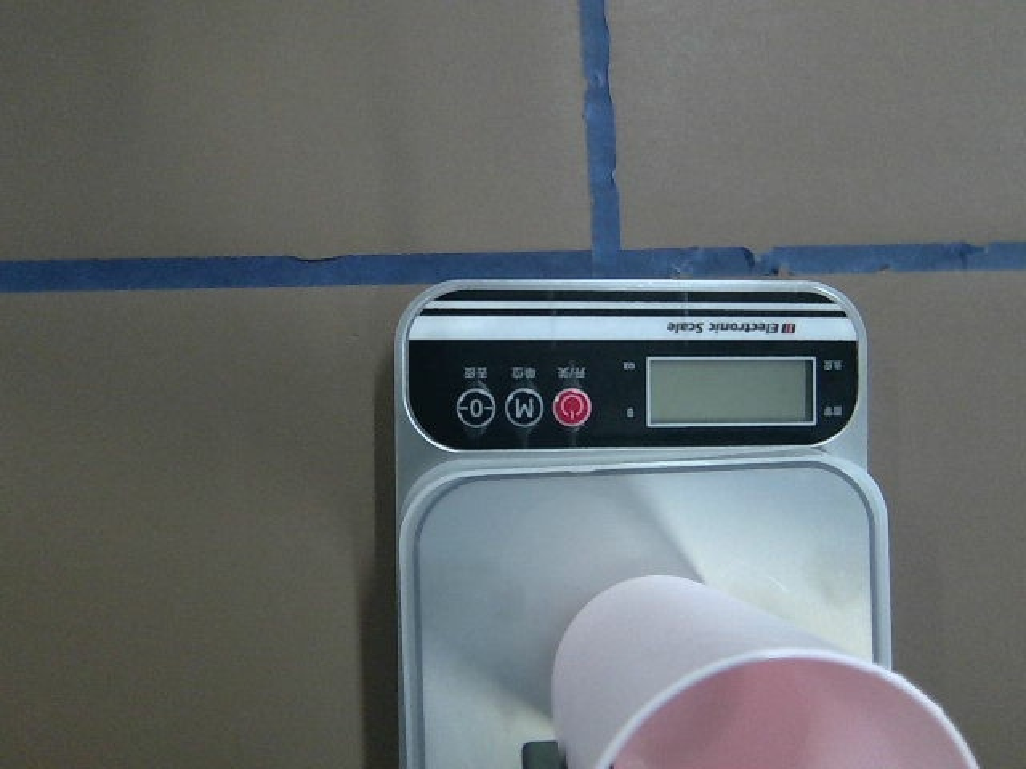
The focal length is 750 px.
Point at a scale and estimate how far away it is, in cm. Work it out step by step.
Pixel: (600, 433)
Edge pixels: (399, 527), (886, 516)
Apparent span = sqrt((886 - 399)**2 + (527 - 516)**2) = 487 px
True span ~ 14.4 cm
Depth = focal length * true span / apparent span = 750 * 14.4 / 487 = 22.2 cm
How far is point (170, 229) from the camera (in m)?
0.236
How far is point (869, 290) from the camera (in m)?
0.257
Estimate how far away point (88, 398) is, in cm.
23.5
